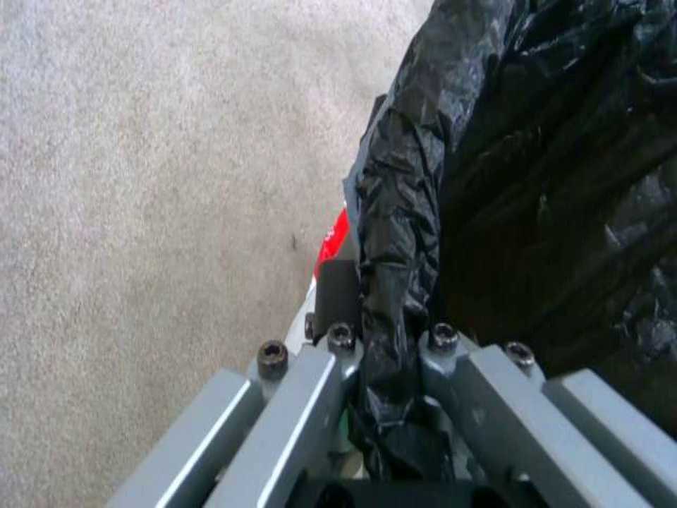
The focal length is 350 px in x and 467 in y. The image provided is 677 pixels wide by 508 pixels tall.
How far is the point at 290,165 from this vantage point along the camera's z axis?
18.85 inches

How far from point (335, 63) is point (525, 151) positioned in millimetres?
465

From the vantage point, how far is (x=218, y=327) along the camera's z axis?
374mm

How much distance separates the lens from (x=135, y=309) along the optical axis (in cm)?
34.3

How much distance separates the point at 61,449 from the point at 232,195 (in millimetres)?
247

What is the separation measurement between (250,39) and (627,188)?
0.486m

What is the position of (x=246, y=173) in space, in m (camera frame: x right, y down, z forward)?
(-0.119, -0.078, 0.442)

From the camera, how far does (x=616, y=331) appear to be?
0.604 ft

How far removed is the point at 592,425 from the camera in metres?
0.073

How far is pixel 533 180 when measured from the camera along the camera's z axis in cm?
18.9

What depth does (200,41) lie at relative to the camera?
0.464 meters

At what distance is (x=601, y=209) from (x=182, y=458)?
8.39 inches

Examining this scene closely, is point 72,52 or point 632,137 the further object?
point 72,52

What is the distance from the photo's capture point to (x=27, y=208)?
321 mm

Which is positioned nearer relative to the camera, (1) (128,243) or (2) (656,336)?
(2) (656,336)

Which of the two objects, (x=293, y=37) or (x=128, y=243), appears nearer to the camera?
(x=128, y=243)

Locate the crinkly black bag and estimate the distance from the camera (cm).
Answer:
(402,233), 10.1 cm

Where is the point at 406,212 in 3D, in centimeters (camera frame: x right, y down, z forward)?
(2.0, -0.9, 10.3)
